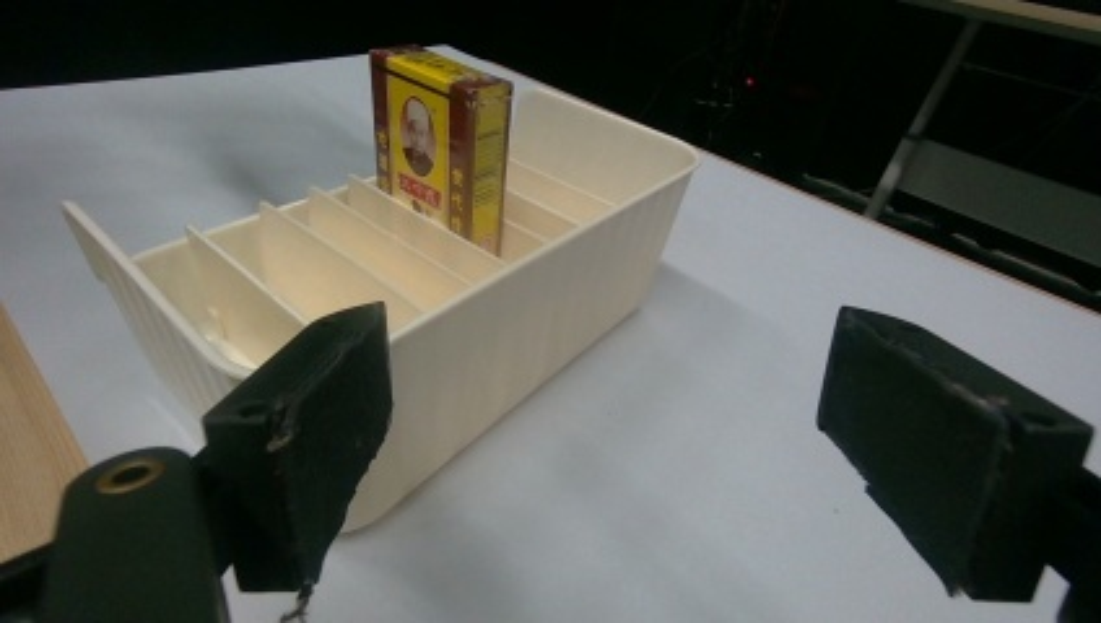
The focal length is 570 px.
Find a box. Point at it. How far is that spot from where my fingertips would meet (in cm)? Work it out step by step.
Where the fingertips would meet: pixel (594, 344), depth: about 11.2 cm
Box: pixel (442, 102), depth: about 22.4 cm
Ahead = object depth - fingertip depth = 22.4 - 11.2 = 11.2 cm
Right of the fingertips: about -5.1 cm
Down from the fingertips: about -9.0 cm
Distance = sqrt(ahead^2 + right^2 + down^2) = sqrt(11.2^2 + (-5.1)^2 + (-9.0)^2) = 15.2 cm
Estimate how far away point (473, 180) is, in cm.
23.4
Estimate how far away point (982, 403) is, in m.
0.065
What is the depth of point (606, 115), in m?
0.302
